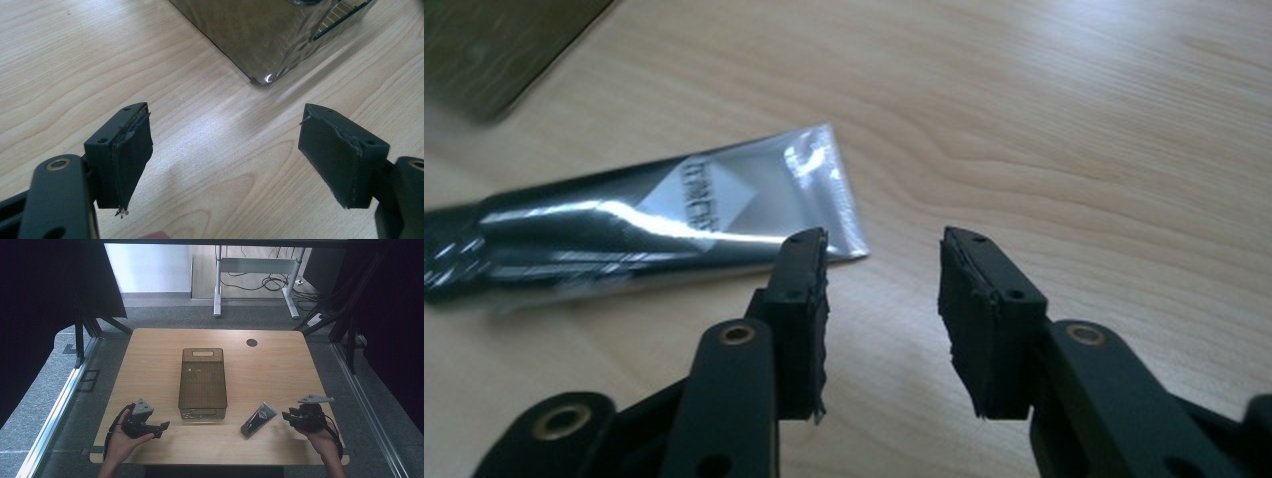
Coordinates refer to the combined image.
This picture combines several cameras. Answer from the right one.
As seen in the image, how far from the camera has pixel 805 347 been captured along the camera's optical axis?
0.250ft

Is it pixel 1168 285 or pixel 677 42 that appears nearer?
pixel 1168 285

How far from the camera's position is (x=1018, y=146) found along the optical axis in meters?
0.182

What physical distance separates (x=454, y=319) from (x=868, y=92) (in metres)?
0.190

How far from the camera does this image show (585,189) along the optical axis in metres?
0.149

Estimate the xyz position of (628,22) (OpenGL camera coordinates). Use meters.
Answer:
(-0.116, 0.115, -0.229)

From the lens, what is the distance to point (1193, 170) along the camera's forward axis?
0.173 m

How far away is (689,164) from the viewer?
16.0cm

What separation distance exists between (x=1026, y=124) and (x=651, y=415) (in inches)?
7.07

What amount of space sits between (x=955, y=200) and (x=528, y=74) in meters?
0.211

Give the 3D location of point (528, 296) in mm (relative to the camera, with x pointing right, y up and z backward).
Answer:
(-107, -19, -145)

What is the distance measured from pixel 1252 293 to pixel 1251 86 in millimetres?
99

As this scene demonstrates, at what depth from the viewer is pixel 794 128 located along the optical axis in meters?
0.193

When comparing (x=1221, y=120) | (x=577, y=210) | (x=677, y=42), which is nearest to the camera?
(x=577, y=210)

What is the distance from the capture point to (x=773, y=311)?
0.246 feet

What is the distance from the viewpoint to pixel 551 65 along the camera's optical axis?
0.717 ft

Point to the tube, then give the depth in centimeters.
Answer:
[652,223], 15.0 centimeters

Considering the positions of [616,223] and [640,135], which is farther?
[640,135]
